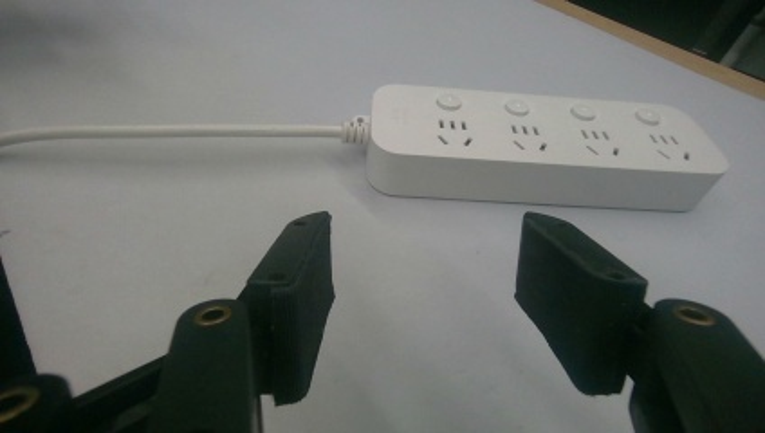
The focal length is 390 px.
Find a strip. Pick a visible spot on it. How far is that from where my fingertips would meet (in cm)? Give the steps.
Where the fingertips would meet: pixel (412, 239), depth ≈ 11.2 cm
Strip: pixel (549, 148), depth ≈ 21.2 cm
Ahead = object depth - fingertip depth = 21.2 - 11.2 = 10.0 cm
Right of the fingertips ≈ 8.2 cm
Down from the fingertips ≈ -4.3 cm
Distance = √(ahead² + right² + down²) = √(10.0² + 8.2² + (-4.3)²) = 13.6 cm
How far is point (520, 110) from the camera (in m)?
0.231
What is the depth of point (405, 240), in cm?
20.2
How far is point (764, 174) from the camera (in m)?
0.269
